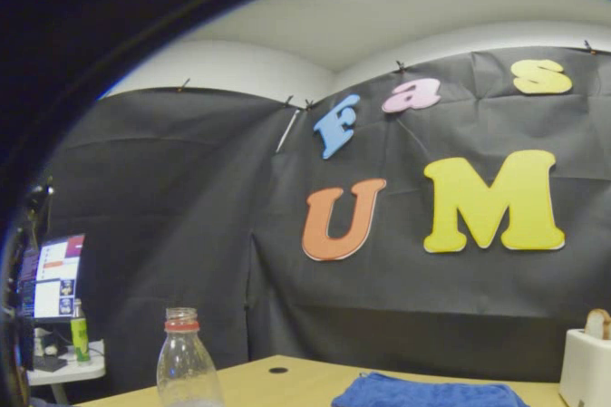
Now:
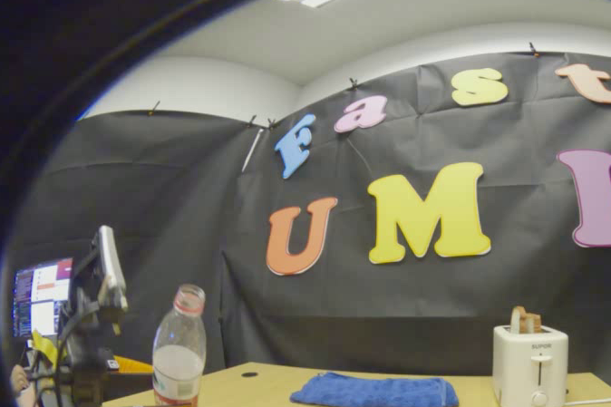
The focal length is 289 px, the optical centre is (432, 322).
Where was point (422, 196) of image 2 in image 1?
[488, 182]
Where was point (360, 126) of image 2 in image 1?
[412, 107]
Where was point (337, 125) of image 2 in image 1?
[385, 105]
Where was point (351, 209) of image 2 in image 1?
[402, 192]
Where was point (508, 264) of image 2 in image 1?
[582, 262]
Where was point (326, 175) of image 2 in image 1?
[373, 156]
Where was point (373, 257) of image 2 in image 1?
[429, 246]
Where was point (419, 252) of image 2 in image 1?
[483, 242]
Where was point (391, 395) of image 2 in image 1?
[455, 404]
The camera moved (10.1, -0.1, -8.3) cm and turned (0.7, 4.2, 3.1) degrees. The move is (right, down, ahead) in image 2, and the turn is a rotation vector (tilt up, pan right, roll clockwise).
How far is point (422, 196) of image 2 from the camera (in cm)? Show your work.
In image 1: (488, 182)
Lens distortion: too large to triangulate
Estimated depth ~ 77.1 cm
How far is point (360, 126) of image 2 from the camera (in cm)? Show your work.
In image 1: (412, 107)
Lens distortion: too large to triangulate
Estimated depth ~ 85.1 cm
